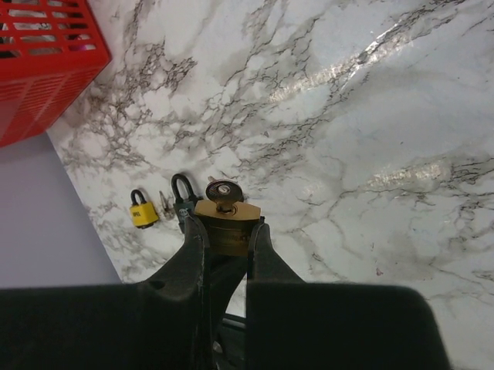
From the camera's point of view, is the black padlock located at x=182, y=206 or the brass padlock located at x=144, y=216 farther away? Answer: the brass padlock
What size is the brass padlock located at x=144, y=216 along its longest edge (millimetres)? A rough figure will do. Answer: 71 mm
